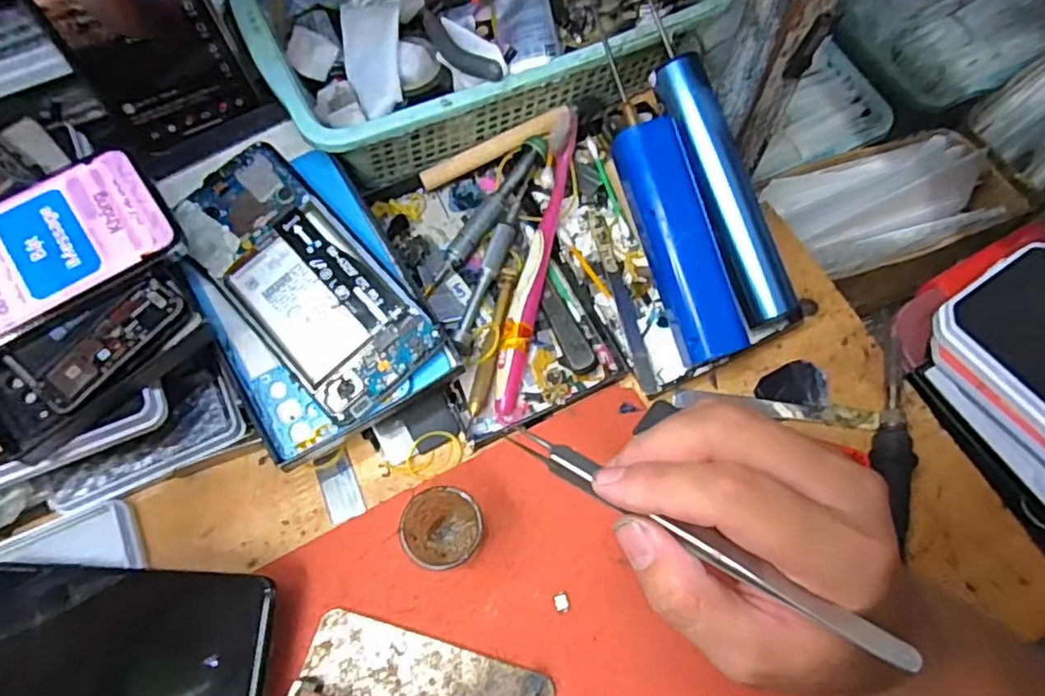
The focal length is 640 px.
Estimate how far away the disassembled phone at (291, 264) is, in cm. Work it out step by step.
Opposite edges: (211, 172), (396, 387)
Physical size parallel to the image plane ≈ 14.7 cm
Size in pixels = √((396 - 211)² + (387 - 172)²) = 284 px
Distance = focal length × physical size / size in pixels = 640 × 14.7 / 284 = 33.1 cm
